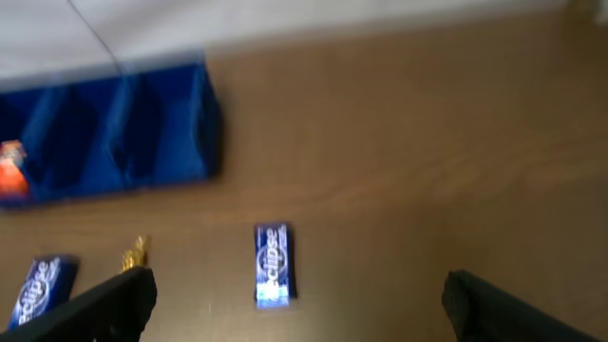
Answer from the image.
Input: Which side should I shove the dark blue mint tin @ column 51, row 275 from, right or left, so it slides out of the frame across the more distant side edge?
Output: left
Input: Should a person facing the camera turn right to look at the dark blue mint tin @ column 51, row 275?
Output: yes
